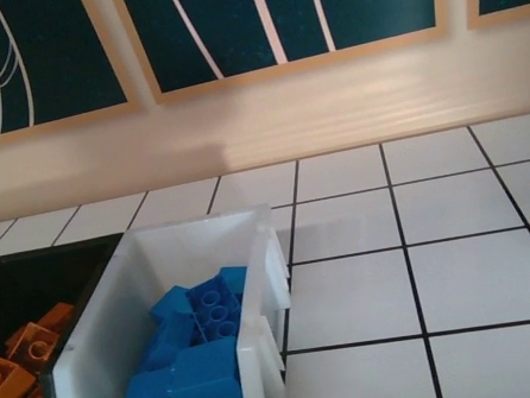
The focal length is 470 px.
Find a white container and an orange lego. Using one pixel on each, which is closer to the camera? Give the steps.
White container: at (152, 260), depth ≈ 37.7 cm
Orange lego: at (1, 383), depth ≈ 32.1 cm
Depths: 32.1 < 37.7
Closer: orange lego
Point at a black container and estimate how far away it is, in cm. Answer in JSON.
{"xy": [23, 284], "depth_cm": 39.9}
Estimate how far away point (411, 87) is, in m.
0.520
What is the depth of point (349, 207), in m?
0.465
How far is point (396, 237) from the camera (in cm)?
41.2
